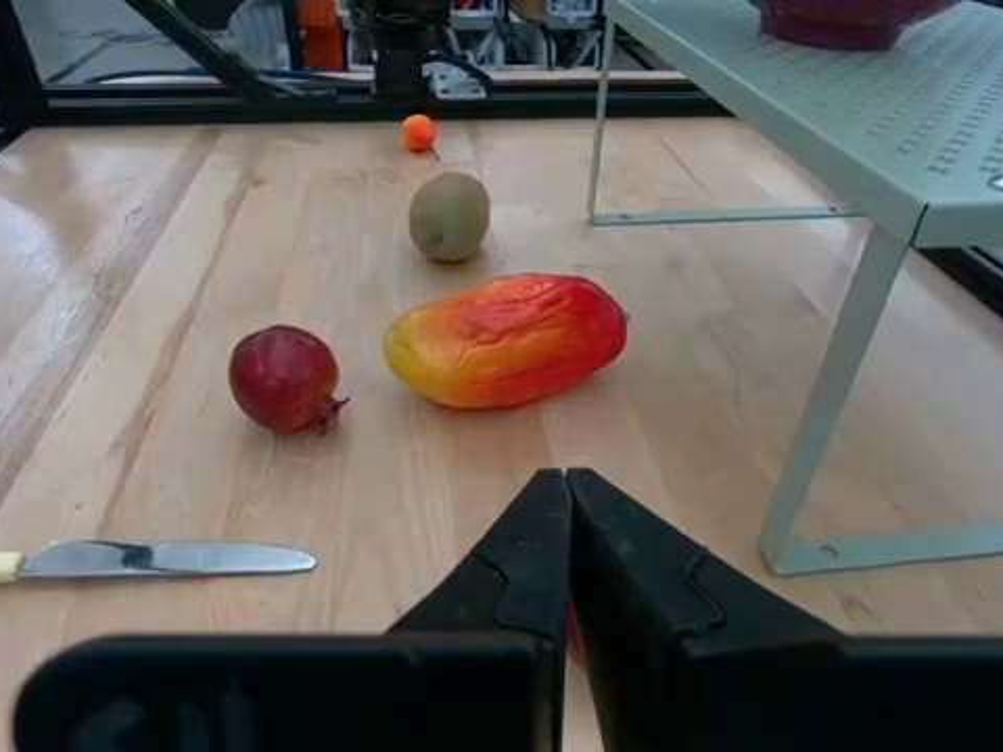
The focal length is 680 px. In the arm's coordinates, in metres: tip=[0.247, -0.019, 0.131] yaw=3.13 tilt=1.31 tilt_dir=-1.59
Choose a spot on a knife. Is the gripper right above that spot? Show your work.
Knife: pixel (44, 562)
Going straight down, the gripper lands: below the picture
Error right in the picture: about -0.183 m
Error up in the picture: about 0.088 m
Picture right, in the arm's axes = (cos(yaw), sin(yaw)) = (cos(3.13), sin(3.13)) = (-1.000, 0.012)
Picture up, in the arm's axes = (-sin(yaw), cos(yaw)) = (-0.012, -1.000)
Move = error right * picture right + error up * picture up = -0.183 * (-1.000, 0.012) + 0.088 * (-0.012, -1.000) = (0.182, -0.090) m
Goal = tip + move = (0.247, -0.019) + (0.182, -0.090) = (0.429, -0.109) m
Distance to move = sqrt(0.182^2 + (-0.090)^2) = 0.203 m
Lined up (within 0.02 m)? 0.203 >= 0.02, so no
